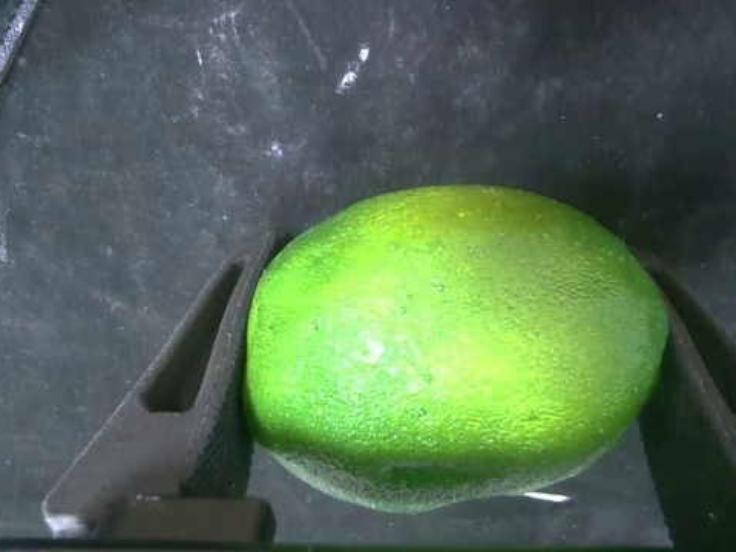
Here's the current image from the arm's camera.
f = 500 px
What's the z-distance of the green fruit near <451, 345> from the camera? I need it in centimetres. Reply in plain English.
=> Along the camera's viewing axis, the green fruit near <451, 345> is 7.4 centimetres out.
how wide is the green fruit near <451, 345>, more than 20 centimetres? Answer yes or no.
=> No
